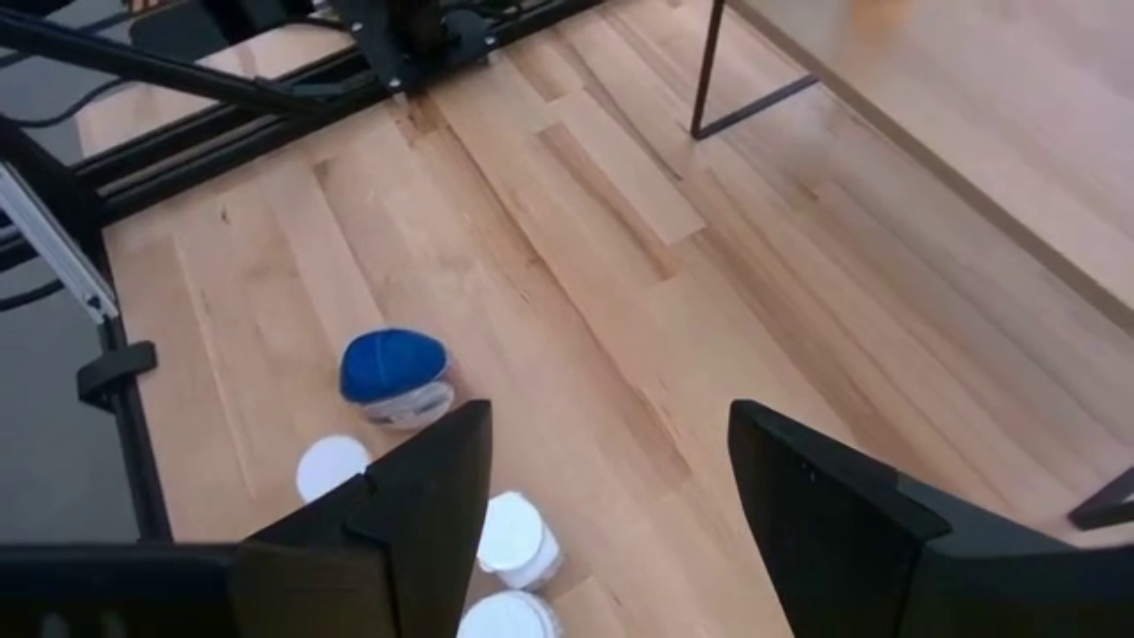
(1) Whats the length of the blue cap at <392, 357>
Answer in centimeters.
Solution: 6.4 cm
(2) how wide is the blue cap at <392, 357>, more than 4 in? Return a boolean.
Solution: false
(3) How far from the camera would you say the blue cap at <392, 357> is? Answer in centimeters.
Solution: 35.1 cm
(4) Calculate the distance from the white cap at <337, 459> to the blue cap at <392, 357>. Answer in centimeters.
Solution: 7.1 cm
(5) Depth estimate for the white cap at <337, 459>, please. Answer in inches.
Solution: 13.8 in
